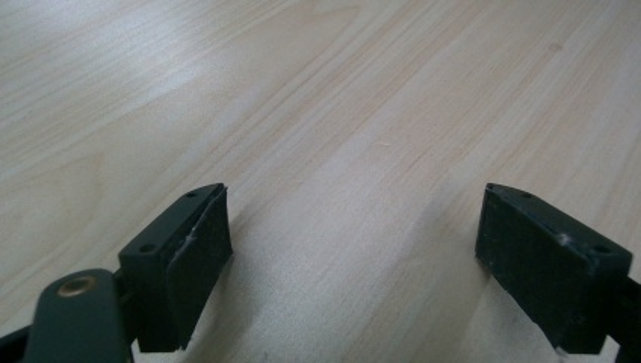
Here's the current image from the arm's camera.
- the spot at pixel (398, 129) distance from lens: 12.9 centimeters
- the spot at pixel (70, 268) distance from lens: 10.2 centimeters
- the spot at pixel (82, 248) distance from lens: 10.5 centimeters
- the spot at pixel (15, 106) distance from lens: 13.4 centimeters
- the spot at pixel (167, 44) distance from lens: 15.2 centimeters
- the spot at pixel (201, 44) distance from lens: 15.2 centimeters
